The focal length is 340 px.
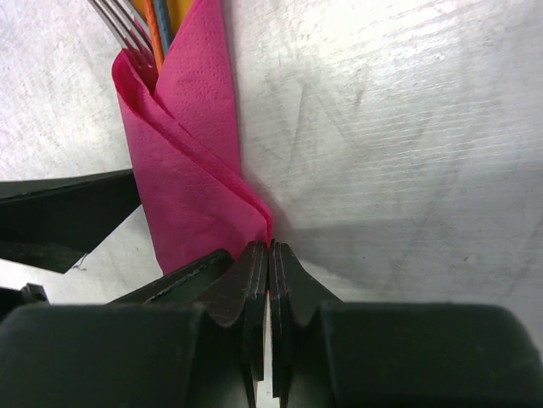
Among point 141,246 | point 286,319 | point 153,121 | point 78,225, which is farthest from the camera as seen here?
point 141,246

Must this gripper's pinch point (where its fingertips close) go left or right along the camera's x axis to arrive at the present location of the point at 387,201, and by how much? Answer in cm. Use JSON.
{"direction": "right", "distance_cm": 4.5}

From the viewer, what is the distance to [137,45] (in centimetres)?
15.6

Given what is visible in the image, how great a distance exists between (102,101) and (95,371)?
0.20m

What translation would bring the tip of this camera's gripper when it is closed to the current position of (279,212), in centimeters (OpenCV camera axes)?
(0.7, -1.5, 0.0)

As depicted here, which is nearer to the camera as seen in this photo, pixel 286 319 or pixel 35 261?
pixel 286 319

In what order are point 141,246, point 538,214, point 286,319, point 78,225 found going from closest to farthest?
1. point 286,319
2. point 538,214
3. point 78,225
4. point 141,246

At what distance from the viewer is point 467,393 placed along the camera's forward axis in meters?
0.03

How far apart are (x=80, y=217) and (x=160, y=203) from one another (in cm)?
4.5

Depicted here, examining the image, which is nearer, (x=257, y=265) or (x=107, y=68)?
(x=257, y=265)

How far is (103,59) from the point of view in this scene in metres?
0.18

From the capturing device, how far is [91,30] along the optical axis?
0.572 ft

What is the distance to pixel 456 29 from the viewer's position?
0.09 meters

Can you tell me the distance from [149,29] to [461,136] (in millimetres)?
130

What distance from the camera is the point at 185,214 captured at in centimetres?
15.8

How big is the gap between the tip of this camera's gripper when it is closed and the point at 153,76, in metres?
0.09

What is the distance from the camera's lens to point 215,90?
0.14 metres

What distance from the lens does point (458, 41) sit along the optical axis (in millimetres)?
90

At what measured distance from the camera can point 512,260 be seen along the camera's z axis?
10.3cm

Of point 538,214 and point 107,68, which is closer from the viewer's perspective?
point 538,214

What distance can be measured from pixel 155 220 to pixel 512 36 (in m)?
0.15

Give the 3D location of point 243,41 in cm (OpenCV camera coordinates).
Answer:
(-1.0, -6.2, 12.7)

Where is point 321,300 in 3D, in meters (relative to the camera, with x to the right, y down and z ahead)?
(0.013, 0.024, 0.082)

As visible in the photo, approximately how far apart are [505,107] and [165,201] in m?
0.14

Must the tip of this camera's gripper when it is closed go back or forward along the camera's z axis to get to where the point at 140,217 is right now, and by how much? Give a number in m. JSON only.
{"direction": "forward", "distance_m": 0.068}

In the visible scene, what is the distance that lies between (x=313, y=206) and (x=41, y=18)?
0.645 ft

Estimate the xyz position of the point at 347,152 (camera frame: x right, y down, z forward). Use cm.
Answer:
(2.8, -1.8, 12.1)
